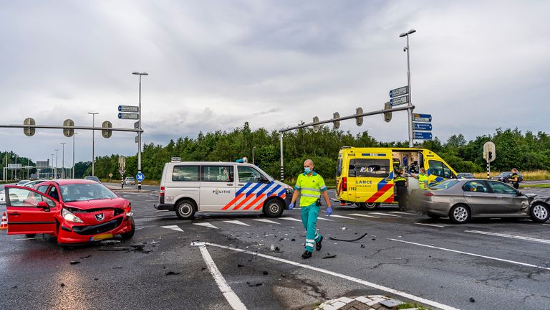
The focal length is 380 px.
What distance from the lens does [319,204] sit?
7.18 m

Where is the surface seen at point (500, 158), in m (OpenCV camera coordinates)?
(40.67, 0.71, 68.69)

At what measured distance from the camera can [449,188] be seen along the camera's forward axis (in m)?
11.9

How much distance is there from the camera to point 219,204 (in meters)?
13.4

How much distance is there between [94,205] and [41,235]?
10.8 feet

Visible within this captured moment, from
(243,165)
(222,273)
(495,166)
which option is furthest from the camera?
(495,166)

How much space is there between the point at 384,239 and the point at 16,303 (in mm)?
7085

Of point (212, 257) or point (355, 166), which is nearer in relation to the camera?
point (212, 257)

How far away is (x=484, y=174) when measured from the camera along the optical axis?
53094 millimetres

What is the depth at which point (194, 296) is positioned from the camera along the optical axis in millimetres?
4734

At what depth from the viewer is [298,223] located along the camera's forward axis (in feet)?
39.0

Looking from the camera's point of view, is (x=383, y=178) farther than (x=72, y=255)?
Yes

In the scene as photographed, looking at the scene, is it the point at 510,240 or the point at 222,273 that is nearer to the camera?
the point at 222,273

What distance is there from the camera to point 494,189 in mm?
11938

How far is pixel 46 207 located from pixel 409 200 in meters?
11.2

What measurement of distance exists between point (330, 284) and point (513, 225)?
28.7 ft

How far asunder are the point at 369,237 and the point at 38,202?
7.52m

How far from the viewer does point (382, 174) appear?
16.2 metres

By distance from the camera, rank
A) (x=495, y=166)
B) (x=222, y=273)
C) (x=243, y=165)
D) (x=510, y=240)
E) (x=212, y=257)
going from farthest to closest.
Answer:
(x=495, y=166) > (x=243, y=165) > (x=510, y=240) > (x=212, y=257) > (x=222, y=273)

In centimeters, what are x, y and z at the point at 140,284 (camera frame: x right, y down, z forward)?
(-190, 182, 536)

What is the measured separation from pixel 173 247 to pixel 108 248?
1.37 meters

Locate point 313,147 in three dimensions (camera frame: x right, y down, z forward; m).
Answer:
(6.60, -1.30, 65.56)

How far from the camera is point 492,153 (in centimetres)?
2234
